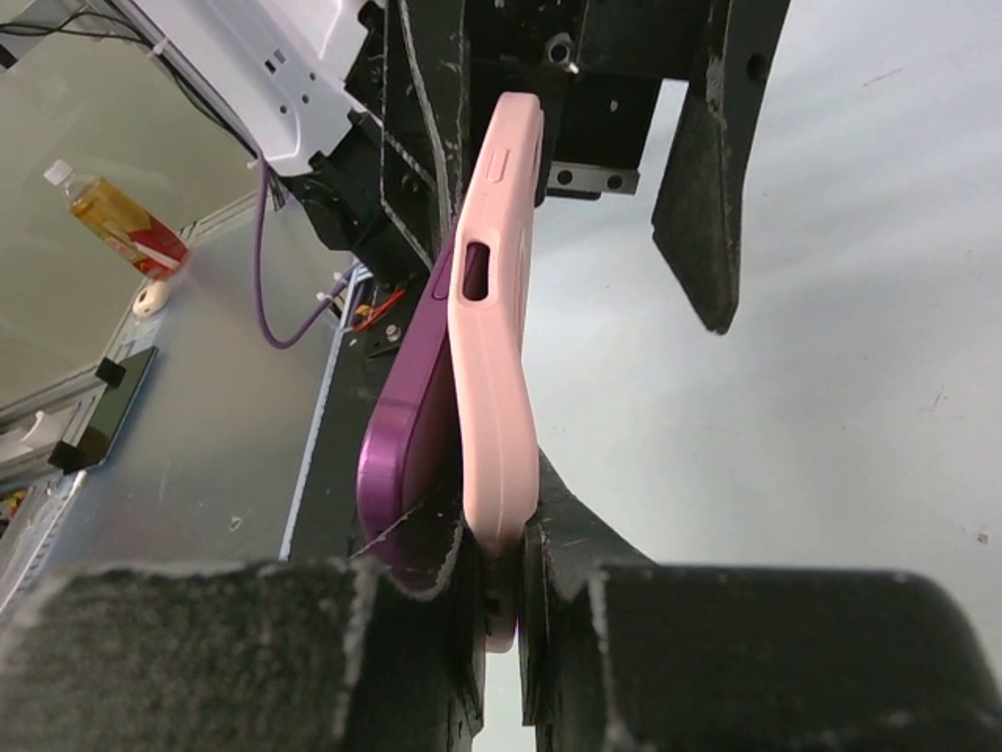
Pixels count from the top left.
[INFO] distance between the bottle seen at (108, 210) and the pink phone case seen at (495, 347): 90 centimetres
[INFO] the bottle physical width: 7 centimetres
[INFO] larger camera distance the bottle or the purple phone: The bottle
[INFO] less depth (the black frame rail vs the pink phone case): The pink phone case
